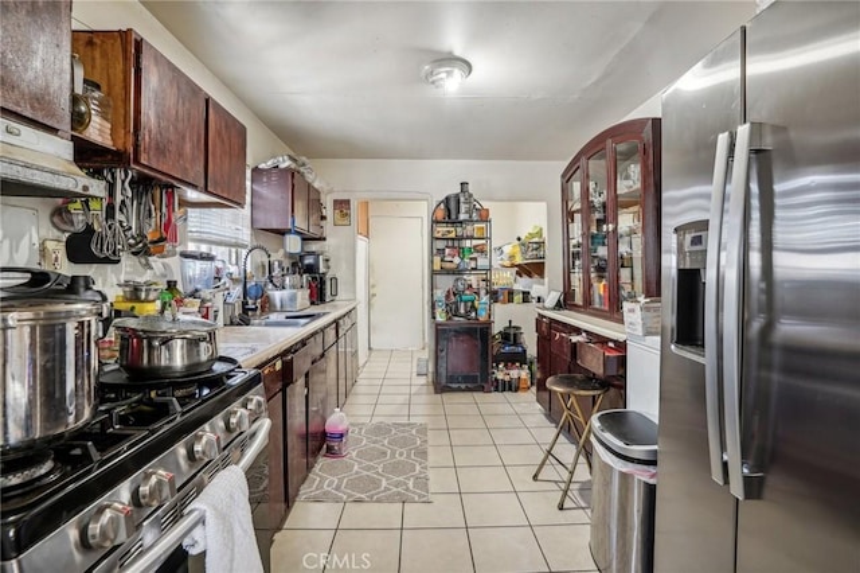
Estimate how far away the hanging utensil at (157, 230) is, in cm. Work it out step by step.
Endpoints: (154, 188), (158, 255)
Real size ≈ 31.7 cm
Size in pixels = √((158 - 154)² + (255 - 188)²) = 67 px
Focal length ≈ 390 px
Distance from the camera = focal length × real size / size in pixels = 390 × 31.7 / 67 = 184.5 cm
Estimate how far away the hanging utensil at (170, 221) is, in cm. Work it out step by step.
Endpoints: (170, 187), (169, 254)
Real size ≈ 32.9 cm
Size in pixels = √((170 - 169)² + (254 - 187)²) = 67 px
Distance from the camera = focal length × real size / size in pixels = 390 × 32.9 / 67 = 191.5 cm
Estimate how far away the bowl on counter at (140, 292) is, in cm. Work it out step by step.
Endpoints: (117, 286), (162, 287)
Real size ≈ 19.5 cm
Size in pixels = √((162 - 117)² + (287 - 286)²) = 45 px
Distance from the camera = focal length × real size / size in pixels = 390 × 19.5 / 45 = 169.0 cm
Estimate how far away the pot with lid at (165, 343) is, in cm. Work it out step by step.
Endpoints: (117, 349), (217, 344)
Real size ≈ 28.3 cm
Size in pixels = √((217 - 117)² + (349 - 344)²) = 100 px
Distance from the camera = focal length × real size / size in pixels = 390 × 28.3 / 100 = 110.4 cm
